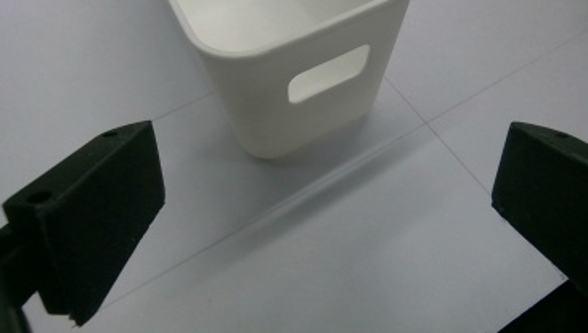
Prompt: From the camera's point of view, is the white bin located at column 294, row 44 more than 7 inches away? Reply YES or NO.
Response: NO.

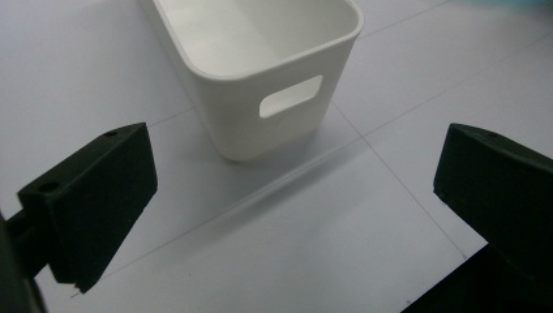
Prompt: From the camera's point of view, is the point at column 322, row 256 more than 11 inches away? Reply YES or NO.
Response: NO.

